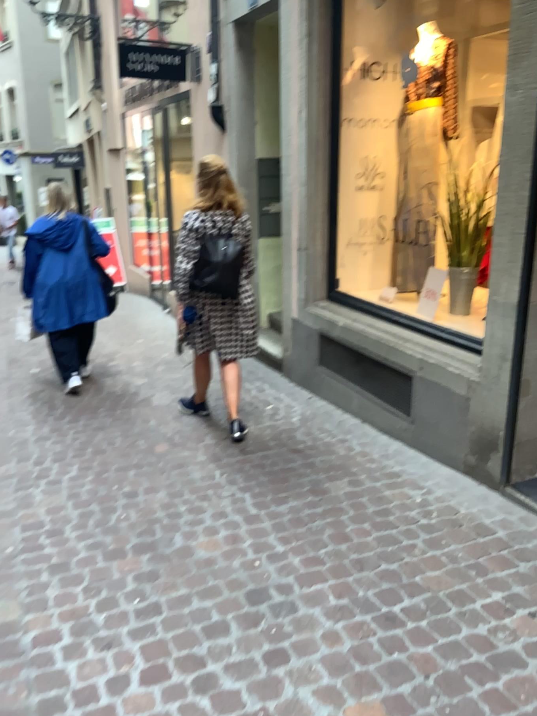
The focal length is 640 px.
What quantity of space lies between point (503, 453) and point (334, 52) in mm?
2834

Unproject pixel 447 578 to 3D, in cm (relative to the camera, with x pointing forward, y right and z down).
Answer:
(230, 64, 79)

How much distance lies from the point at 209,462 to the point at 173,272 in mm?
1086

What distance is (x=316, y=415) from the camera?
4148 millimetres

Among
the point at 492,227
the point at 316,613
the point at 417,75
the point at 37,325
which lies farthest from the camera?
the point at 37,325

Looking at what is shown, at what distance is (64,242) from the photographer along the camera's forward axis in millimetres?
4737

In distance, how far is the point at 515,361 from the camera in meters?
2.69

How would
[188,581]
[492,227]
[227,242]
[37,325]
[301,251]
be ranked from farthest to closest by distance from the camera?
[37,325] > [301,251] > [227,242] > [492,227] > [188,581]

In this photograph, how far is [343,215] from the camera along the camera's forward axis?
458 cm

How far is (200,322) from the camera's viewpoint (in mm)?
3718

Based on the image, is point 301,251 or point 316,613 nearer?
point 316,613

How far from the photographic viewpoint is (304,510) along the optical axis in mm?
2873

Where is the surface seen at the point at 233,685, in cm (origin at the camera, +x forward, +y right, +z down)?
(185, -10, 95)

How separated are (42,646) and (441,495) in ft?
5.81

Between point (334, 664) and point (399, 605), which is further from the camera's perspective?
point (399, 605)

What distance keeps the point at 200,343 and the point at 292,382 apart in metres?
1.20

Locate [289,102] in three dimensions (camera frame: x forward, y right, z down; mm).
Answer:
(4166, 140, -1670)

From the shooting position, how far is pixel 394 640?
200 centimetres

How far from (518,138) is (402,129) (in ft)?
5.33

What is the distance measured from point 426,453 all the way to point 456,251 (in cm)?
124

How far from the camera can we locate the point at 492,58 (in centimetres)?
478

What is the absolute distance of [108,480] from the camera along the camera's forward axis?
130 inches

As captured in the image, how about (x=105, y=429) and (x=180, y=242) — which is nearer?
(x=180, y=242)
